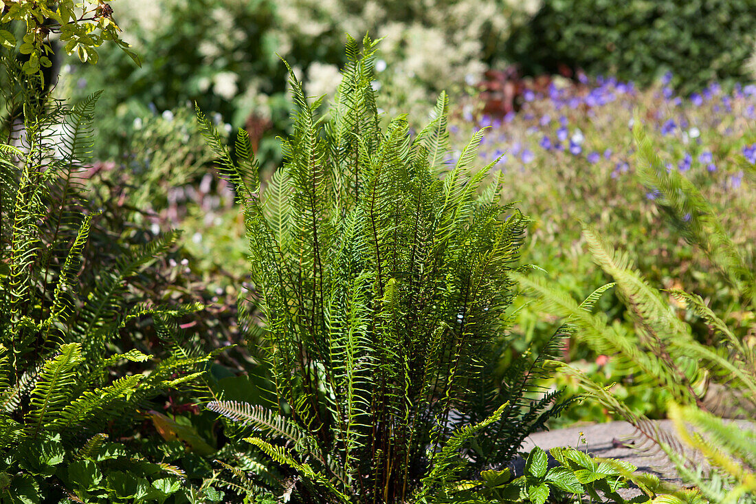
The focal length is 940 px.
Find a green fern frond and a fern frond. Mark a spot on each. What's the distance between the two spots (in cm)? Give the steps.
Green fern frond: pixel (256, 419), depth ≈ 127.7 cm
Fern frond: pixel (297, 466), depth ≈ 124.2 cm
Difference in the image plane ≈ 8.1 cm
Depth difference = 127.7 - 124.2 = 3.5 cm
Straight-line distance = √(difference in the image plane² + depth difference²) = √(8.1² + 3.5²) = 8.8 cm
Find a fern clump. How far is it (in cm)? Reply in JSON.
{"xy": [379, 302], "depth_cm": 123.0}
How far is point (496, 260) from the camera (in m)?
1.228
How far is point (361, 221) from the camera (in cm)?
125.0
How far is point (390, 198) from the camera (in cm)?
122.5
